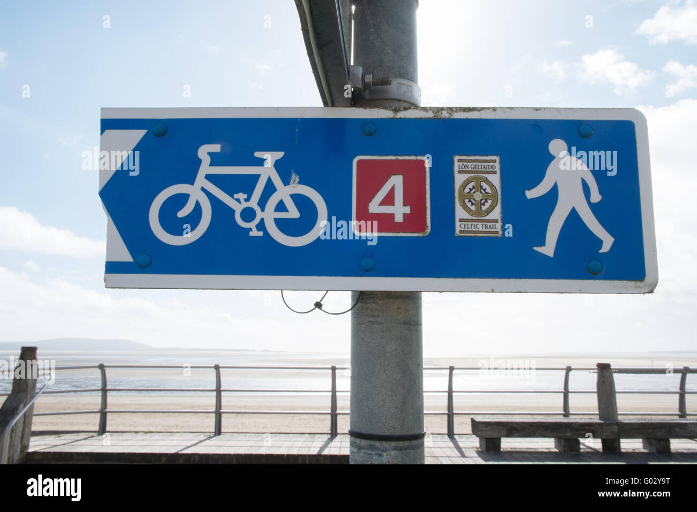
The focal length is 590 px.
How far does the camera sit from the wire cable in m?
0.660
